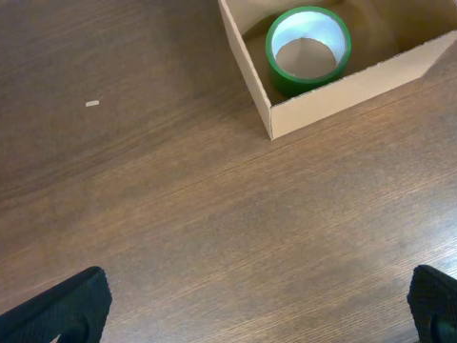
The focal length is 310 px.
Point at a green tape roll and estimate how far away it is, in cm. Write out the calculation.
Pixel: (307, 22)
Opposite edges: (269, 61), (348, 32)
Apparent size = √((348 − 269)² + (61 − 32)²) = 84 px
Physical size ≈ 8.8 cm
Distance = focal length × physical size / apparent size = 310 × 8.8 / 84 = 32.5 cm
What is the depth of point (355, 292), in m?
0.331
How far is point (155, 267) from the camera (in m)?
0.347
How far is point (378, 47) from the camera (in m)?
0.374
